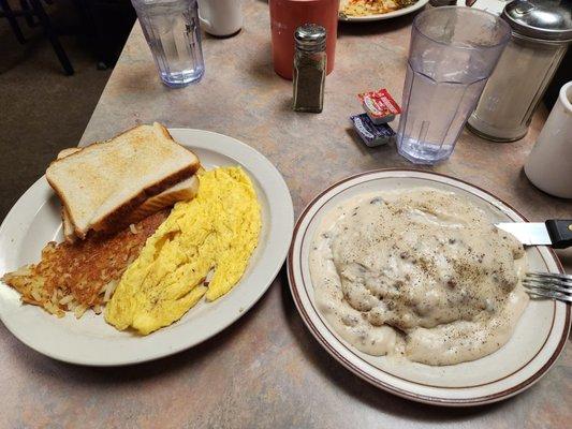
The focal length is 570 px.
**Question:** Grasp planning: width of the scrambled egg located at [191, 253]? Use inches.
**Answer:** The scrambled egg located at [191, 253] has a width of 3.2 inches.

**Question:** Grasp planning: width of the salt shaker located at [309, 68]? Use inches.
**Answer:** The salt shaker located at [309, 68] has a width of 1.3 inches.

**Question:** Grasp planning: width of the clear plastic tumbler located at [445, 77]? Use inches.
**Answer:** The clear plastic tumbler located at [445, 77] has a width of 3.0 inches.

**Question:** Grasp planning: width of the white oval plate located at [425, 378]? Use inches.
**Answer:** The white oval plate located at [425, 378] has a width of 8.6 inches.

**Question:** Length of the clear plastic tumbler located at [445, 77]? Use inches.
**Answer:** The longest visible dimension of the clear plastic tumbler located at [445, 77] is 6.3 inches.

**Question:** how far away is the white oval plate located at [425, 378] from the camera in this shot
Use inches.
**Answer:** The camera sees the white oval plate located at [425, 378] at a depth of 16.9 inches.

